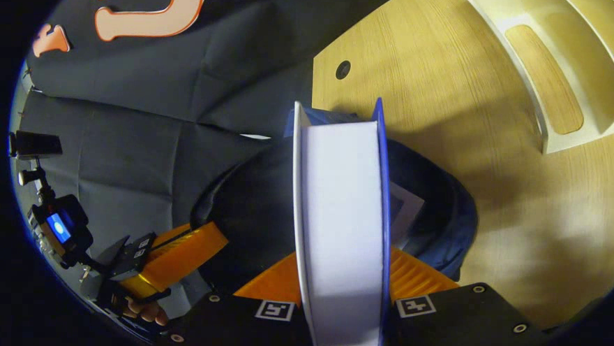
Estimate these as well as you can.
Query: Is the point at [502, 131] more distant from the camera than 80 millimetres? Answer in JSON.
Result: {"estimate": true}
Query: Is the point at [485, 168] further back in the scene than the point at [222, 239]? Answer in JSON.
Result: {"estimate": true}
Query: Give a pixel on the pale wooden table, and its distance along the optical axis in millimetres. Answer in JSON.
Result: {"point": [446, 93], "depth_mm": 270}
